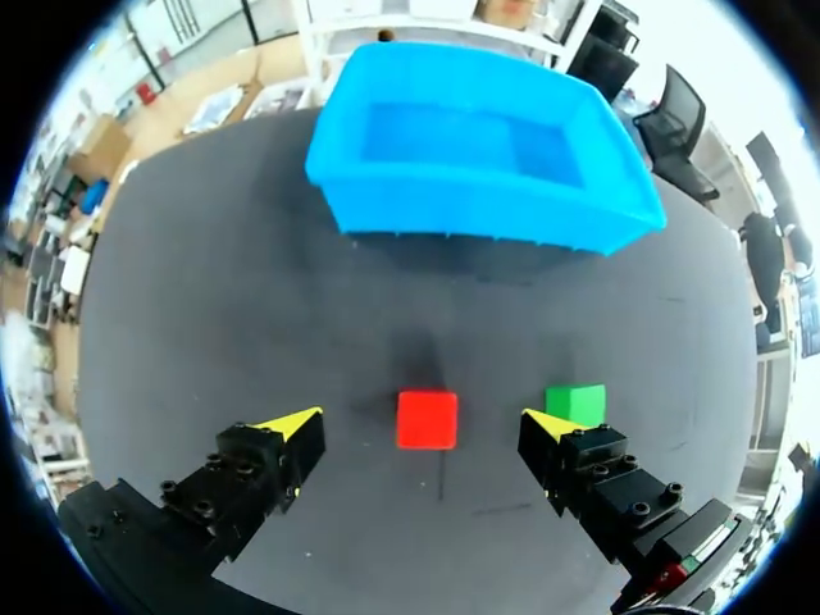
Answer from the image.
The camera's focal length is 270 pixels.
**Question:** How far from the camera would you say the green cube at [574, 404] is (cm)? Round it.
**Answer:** 14 cm.

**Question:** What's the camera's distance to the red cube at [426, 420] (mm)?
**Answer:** 129 mm.

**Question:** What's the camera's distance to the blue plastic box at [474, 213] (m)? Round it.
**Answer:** 0.15 m.

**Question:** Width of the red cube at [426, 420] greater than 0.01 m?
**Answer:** Yep.

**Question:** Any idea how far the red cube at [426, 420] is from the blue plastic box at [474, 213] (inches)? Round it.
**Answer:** 5 in.

